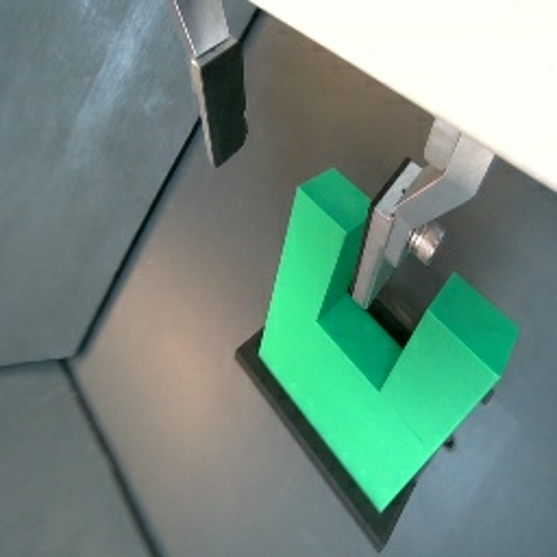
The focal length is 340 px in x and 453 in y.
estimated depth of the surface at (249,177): 28.1 centimetres
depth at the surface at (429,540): 20.1 centimetres
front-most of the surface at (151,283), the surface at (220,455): the surface at (220,455)
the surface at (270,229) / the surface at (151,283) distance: 12.2 centimetres
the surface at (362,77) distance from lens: 25.3 centimetres
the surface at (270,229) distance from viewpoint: 26.8 centimetres
